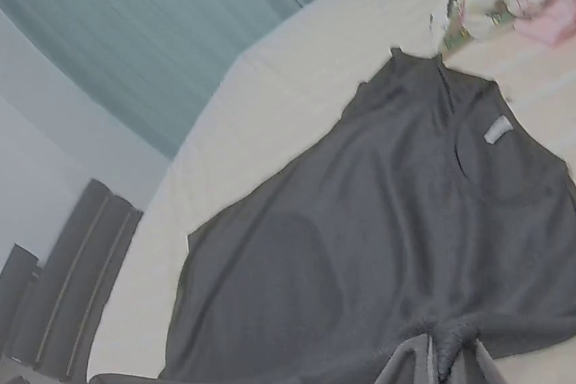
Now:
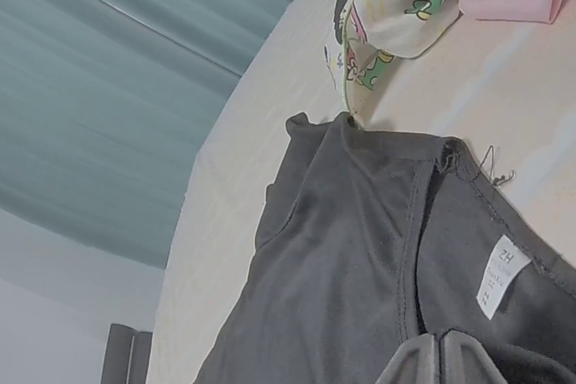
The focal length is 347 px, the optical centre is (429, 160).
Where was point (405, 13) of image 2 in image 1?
[486, 16]
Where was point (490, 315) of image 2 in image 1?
[490, 142]
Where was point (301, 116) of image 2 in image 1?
[398, 48]
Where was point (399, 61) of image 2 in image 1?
[471, 39]
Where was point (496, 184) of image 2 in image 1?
[506, 101]
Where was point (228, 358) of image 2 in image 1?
[295, 175]
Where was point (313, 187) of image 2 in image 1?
[405, 85]
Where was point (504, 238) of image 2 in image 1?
[504, 118]
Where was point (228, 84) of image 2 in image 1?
[288, 8]
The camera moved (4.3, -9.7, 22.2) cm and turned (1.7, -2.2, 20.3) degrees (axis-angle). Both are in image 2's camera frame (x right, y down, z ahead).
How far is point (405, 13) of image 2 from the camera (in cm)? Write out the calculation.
Same point in image 1: (486, 16)
Lens distortion: too large to triangulate
Depth ≈ 24.4 cm
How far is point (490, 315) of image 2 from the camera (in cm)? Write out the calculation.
Same point in image 1: (490, 142)
Lens distortion: too large to triangulate
Depth ≈ 13.8 cm
